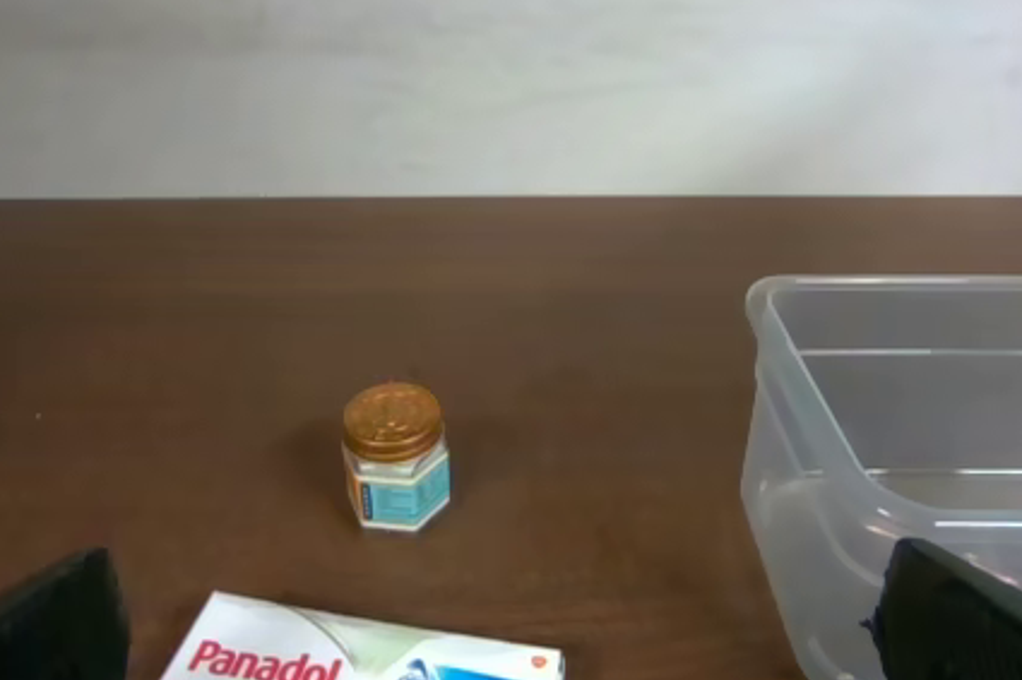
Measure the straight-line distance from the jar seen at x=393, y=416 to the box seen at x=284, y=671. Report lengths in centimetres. They're about 10.2 cm apart.
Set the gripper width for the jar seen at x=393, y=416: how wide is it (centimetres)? 4.1 cm, roughly.
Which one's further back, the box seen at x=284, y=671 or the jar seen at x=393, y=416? The jar, by depth.
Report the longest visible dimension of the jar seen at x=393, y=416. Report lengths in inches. That's around 2.4 in.
